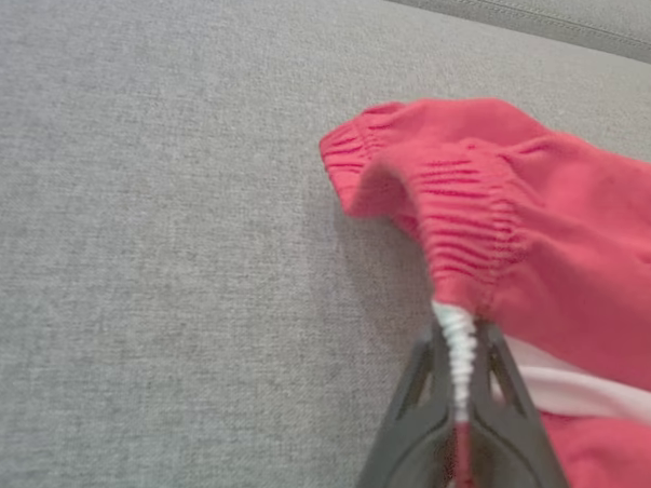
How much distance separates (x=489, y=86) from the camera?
27.0cm

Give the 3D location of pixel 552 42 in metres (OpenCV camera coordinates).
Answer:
(0.157, -0.144, 0.358)

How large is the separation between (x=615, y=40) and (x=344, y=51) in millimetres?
405

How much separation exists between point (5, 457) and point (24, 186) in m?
0.083

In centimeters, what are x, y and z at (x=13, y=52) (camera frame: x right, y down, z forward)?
(-11.0, -6.8, 22.5)

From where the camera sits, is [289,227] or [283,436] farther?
[289,227]

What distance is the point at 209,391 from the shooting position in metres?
0.143

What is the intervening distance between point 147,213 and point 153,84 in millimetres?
67

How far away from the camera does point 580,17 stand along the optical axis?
514mm

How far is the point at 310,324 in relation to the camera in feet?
0.522

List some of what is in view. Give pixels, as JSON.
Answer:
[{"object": "waistband", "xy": [459, 219]}]

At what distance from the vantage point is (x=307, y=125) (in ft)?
0.721

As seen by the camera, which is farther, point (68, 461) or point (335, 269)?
point (335, 269)

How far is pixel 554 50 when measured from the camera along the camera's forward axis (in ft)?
1.127

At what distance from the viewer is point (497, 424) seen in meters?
0.073

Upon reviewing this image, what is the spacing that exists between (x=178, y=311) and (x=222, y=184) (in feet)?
0.171

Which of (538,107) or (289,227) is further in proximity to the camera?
(538,107)

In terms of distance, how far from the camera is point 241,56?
247mm
